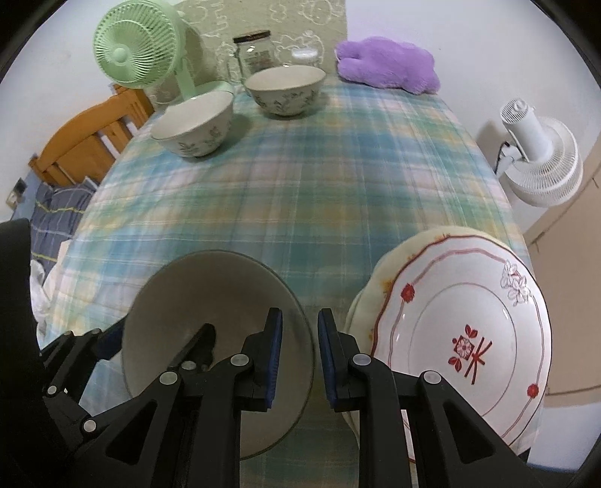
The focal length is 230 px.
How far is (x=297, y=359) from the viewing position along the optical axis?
116 mm

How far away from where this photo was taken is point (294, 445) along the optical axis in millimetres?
138

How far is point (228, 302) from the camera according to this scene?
148 mm

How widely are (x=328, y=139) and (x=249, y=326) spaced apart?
0.854 ft

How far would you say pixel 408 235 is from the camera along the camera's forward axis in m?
0.210

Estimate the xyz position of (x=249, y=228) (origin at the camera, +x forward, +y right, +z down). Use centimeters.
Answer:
(23.1, -5.0, -2.9)

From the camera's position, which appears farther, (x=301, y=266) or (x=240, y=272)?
(x=301, y=266)

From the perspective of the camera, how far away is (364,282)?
194 mm

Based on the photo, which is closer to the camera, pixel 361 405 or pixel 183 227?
pixel 361 405

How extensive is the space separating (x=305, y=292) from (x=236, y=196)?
0.138 m

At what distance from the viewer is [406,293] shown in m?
0.137

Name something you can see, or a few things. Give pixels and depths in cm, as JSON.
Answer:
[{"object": "plain grey-white bowl", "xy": [210, 284], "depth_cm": 14.4}, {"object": "cream plate", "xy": [389, 261], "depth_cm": 15.7}]

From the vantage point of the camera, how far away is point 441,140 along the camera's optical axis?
27.9 cm

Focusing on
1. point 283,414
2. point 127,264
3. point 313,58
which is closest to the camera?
point 283,414

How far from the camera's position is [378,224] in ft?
0.717

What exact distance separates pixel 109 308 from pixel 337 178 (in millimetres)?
313

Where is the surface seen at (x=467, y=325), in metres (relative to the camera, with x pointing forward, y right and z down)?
(0.141, 0.133, 0.054)

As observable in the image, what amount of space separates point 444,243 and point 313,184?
0.155 meters
